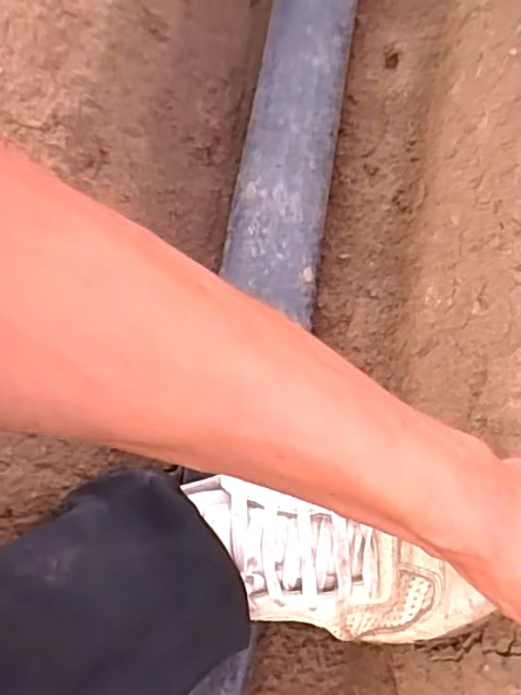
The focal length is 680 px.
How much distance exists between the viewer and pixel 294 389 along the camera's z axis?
0.210m

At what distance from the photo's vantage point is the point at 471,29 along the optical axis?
520mm

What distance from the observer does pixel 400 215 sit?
52.7 cm

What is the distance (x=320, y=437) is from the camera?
0.213m

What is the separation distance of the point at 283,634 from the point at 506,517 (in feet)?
0.877

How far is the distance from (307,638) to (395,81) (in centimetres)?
44.0

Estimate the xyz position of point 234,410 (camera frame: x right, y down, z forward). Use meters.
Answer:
(-0.007, 0.020, 0.204)

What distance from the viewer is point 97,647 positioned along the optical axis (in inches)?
10.30

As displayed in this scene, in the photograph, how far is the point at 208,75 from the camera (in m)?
0.537

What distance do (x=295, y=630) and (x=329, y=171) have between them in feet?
1.114

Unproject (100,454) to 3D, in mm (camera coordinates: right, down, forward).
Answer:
(-98, 70, 435)

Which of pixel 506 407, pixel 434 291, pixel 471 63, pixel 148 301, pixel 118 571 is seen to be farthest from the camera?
pixel 471 63

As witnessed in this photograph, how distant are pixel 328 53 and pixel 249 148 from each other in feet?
0.330

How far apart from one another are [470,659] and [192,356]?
0.763ft

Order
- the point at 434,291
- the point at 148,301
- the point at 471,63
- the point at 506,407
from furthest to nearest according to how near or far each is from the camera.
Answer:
the point at 471,63 → the point at 434,291 → the point at 506,407 → the point at 148,301

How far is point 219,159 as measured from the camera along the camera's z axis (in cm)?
54.9

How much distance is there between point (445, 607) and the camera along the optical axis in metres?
0.306

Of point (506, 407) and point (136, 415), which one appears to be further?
point (506, 407)

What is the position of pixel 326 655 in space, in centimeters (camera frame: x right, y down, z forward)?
(4.5, 21.0, 43.6)

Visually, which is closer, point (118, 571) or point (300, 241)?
point (118, 571)

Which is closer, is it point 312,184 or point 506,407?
point 506,407

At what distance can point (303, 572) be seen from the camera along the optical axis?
13.52 inches

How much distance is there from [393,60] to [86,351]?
488 mm
